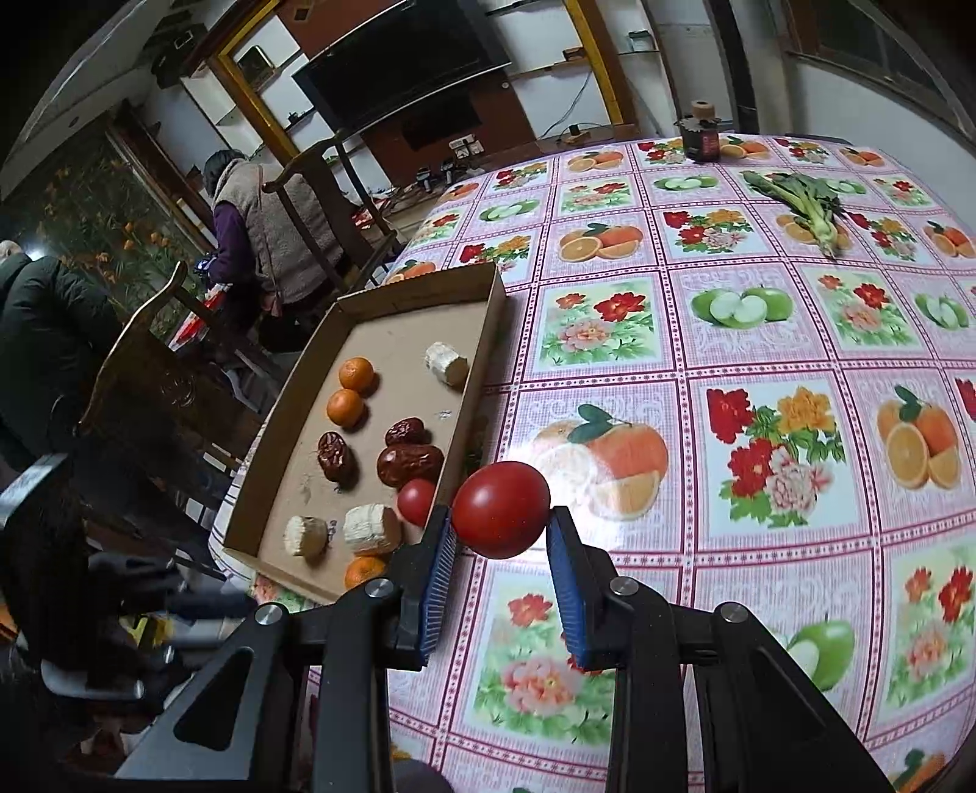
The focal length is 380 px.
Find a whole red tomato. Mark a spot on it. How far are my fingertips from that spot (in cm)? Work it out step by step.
Where the fingertips would meet: at (500, 523), depth ≈ 12.9 cm
Whole red tomato: at (499, 510), depth ≈ 10.7 cm
Ahead = object depth − fingertip depth = 10.7 − 12.9 = -2.2 cm
Right of the fingertips ≈ 0.0 cm
Down from the fingertips ≈ -1.0 cm
Distance = √(ahead² + right² + down²) = √((-2.2)² + 0.0² + (-1.0)²) = 2.4 cm
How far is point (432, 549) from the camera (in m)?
0.10
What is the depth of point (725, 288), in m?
0.26
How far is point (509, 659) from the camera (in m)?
0.18
